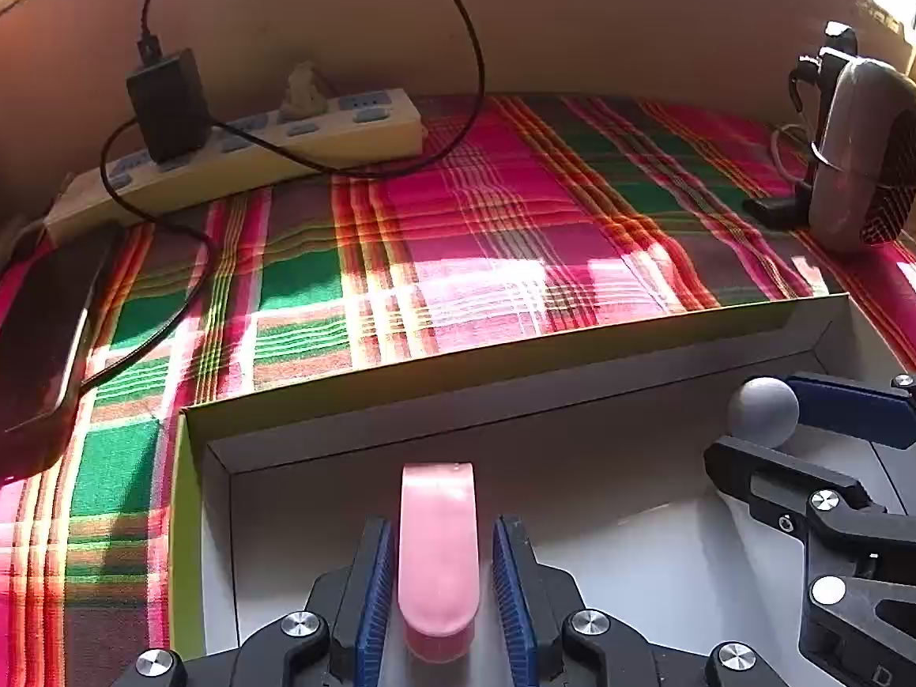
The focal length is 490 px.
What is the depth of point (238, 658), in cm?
6.9
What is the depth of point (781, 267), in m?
0.210
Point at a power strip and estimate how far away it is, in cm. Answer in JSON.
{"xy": [363, 127], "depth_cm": 24.7}
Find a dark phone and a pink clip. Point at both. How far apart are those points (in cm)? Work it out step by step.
Dark phone: pixel (21, 413), depth ≈ 14.3 cm
Pink clip: pixel (439, 562), depth ≈ 10.2 cm
Offset across the image ≈ 17.3 cm
Depth offset = 14.3 − 10.2 = 4.1 cm
Straight-line distance = √(offset across the image² + depth offset²) = √(17.3² + 4.1²) = 17.8 cm
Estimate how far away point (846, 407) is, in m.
0.115
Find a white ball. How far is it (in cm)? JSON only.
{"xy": [763, 413], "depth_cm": 12.7}
